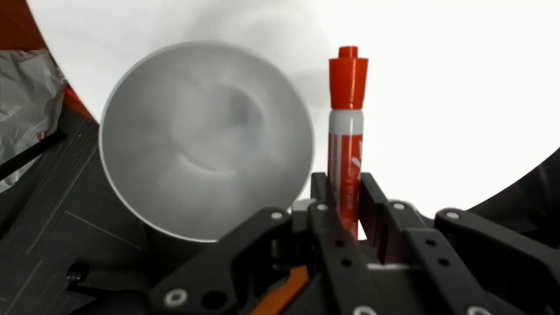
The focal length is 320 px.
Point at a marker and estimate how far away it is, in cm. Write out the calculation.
Location: (347, 85)
Opposite edges: (328, 141), (361, 143)
Span in pixels = sqrt((361 - 328)^2 + (143 - 141)^2) = 33 px
True span: about 1.5 cm
Depth = focal length * true span / span in pixels = 320 * 1.5 / 33 = 14.5 cm
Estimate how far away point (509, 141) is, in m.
0.362
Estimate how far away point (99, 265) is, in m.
1.243
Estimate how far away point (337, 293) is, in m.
0.074
